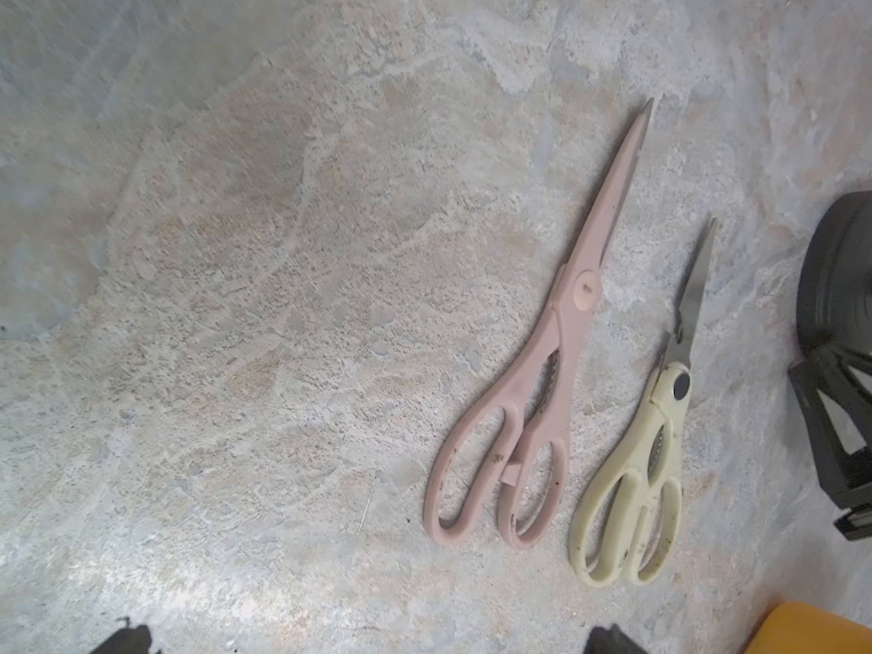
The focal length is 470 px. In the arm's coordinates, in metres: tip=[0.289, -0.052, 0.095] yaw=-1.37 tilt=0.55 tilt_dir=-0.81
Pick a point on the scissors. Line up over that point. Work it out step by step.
Scissors: pixel (577, 286)
Going straight down, the gripper lands at: (264, 491)
Gap right in the image ≈ 0.139 m
Gap up in the image ≈ 0.068 m
Image right, in the arm's axes = (cos(yaw), sin(yaw)) = (cos(-1.37), sin(-1.37)) = (0.199, -0.980)
Image up, in the arm's axes = (-sin(yaw), cos(yaw)) = (0.980, 0.199)
Move = gap right * image right + gap up * image up = 0.139 * (0.199, -0.980) + 0.068 * (0.980, 0.199) = (0.094, -0.123) m
Target = tip + move = (0.289, -0.052) + (0.094, -0.123) = (0.383, -0.175) m
Length of the move = sqrt(0.094^2 + (-0.123)^2) = 0.155 m
Lined up before moving (within 0.02 m)? 0.155 >= 0.02, so no
